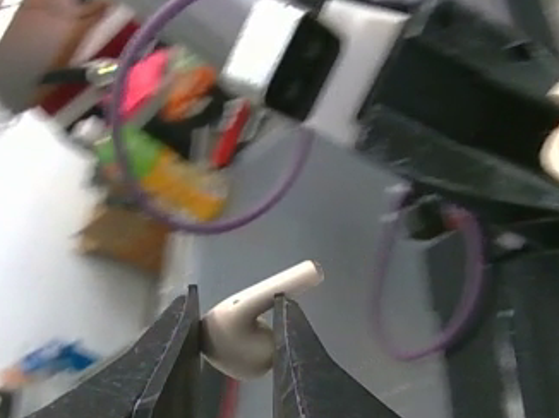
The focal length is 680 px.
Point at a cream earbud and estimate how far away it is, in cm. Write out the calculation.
Position in the image: (237, 341)
Edges: (220, 371), (277, 273)
Size in the image = sqrt((277 - 220)^2 + (371 - 273)^2) = 113 px
Actual size ≈ 2.4 cm
Depth = focal length * actual size / size in the image = 680 * 2.4 / 113 = 14.4 cm
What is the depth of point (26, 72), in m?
0.932
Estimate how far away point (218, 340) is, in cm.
14.1
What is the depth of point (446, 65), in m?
0.275
